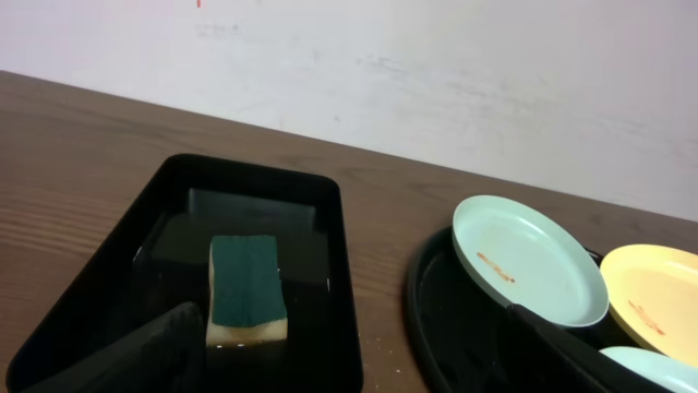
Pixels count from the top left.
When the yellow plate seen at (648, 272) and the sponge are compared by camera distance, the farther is the yellow plate.
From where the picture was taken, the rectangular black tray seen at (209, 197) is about 15.7 inches away.
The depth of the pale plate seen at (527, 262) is 16.6 inches.
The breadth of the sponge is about 2.0 inches.
